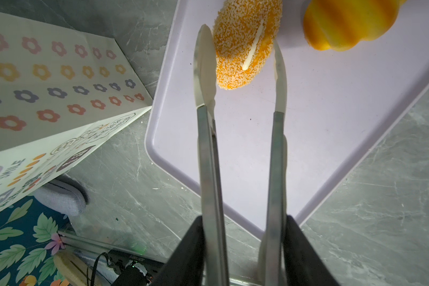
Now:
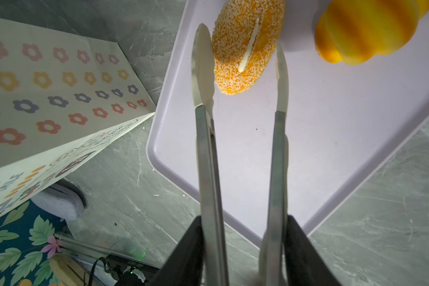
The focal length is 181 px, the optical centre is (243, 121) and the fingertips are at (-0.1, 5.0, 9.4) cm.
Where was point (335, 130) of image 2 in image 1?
[326, 117]
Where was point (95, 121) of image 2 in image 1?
[93, 112]
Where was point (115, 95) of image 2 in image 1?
[113, 88]
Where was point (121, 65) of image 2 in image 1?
[118, 60]
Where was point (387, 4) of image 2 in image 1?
out of view
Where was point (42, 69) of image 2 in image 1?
[42, 61]
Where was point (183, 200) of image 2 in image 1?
[182, 193]
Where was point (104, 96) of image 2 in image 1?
[102, 89]
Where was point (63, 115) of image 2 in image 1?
[62, 105]
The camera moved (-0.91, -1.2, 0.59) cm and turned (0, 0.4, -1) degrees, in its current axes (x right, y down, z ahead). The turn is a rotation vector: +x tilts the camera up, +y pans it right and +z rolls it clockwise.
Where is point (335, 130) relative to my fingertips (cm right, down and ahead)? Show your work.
Same point in image 1: (326, 117)
Lens distortion: small, but non-square pixels can throw off triangulation
Estimated depth ~ 20.5 cm
Right of the camera = (x - centre x) * depth / focal length = (335 - 243) * 20.5 / 181 = 10.4 cm
Down from the camera = (y - centre y) * depth / focal length = (130 - 121) * 20.5 / 181 = 1.0 cm
From the fingertips = (right, down, depth) - fingertips = (10.4, 1.0, 20.5) - (-0.1, 5.0, 9.4) = (10.5, -4.0, 11.1) cm
Between the fingers? no
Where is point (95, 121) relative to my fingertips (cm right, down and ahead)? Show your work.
Same point in image 1: (93, 112)
Lens distortion: small
Corrected for the turn = (93, 112) rotated by (0, -0.4, 1) degrees = (91, 109)
Parallax in y = 109 - 121 = -12 px
Pixels from centre = 109 - 121 = -12 px
Depth = (focal length * move down - pixels from centre * move ahead) / parallax = (181 * (-1.2) - (-12) * 0.59) / (-12) = (-217.2 - (-7.08)) / (-12) = -210.12 / (-12) = 17.5 cm
Right of the camera = (x - centre x) * depth / focal length = (95 - 243) * 17.5 / 181 = -14.3 cm
Down from the camera = (y - centre y) * depth / focal length = (121 - 121) * 17.5 / 181 = 0.0 cm
From the fingertips = (right, down, depth) - fingertips = (-14.3, 0.0, 17.5) - (-0.1, 5.0, 9.4) = (-14.2, -5.0, 8.1) cm
Between the fingers? no
